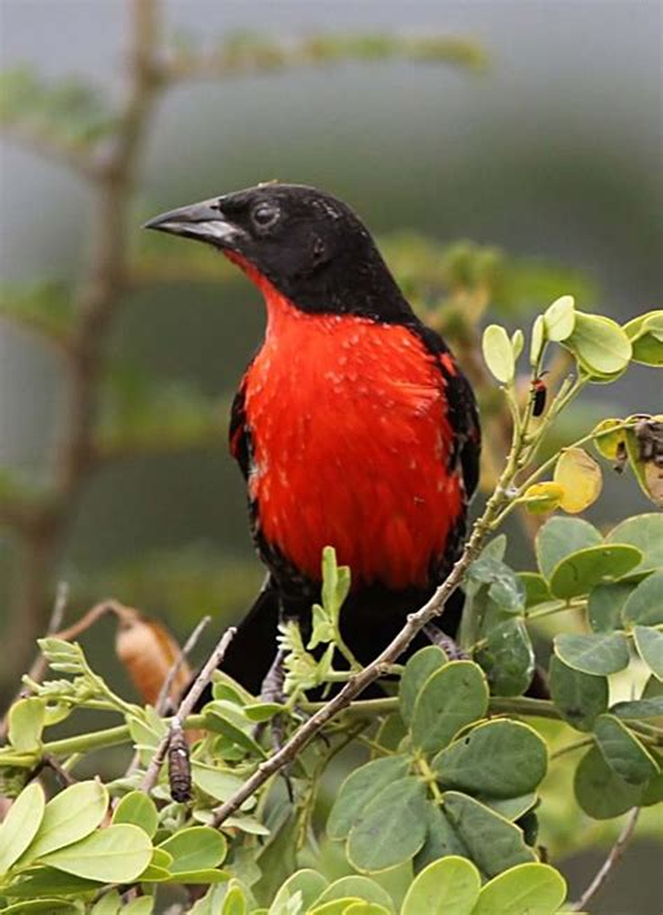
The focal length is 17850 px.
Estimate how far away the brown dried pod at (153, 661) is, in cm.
366.7
